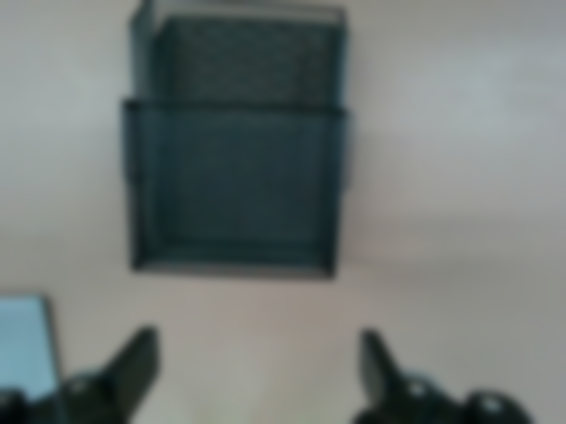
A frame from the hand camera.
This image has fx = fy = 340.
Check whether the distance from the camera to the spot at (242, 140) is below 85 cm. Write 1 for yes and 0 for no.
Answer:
1
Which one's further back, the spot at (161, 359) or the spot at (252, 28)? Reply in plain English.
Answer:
Between the spot at (161, 359) and the spot at (252, 28), the object deeper in the scene is the spot at (161, 359).
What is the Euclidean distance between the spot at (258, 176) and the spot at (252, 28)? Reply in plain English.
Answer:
Going straight from the spot at (258, 176) to the spot at (252, 28) covers 21.4 cm.
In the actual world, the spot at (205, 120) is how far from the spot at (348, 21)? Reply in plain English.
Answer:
Straight-line distance, the spot at (205, 120) to the spot at (348, 21): 25.1 cm.
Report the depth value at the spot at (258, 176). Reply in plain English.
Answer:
The distance between the lens and the spot at (258, 176) is 52.1 cm.
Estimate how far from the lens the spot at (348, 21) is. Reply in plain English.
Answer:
The camera depth at the spot at (348, 21) is 49.2 cm.
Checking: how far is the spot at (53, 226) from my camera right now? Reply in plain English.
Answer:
From where the picture was taken, the spot at (53, 226) is about 55.1 cm away.
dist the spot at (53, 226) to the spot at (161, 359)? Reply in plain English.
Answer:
The distance from the spot at (53, 226) to the spot at (161, 359) is 28.9 cm.
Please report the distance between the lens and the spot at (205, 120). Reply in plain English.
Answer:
From the look of it, the spot at (205, 120) is 49.8 cm from the camera.
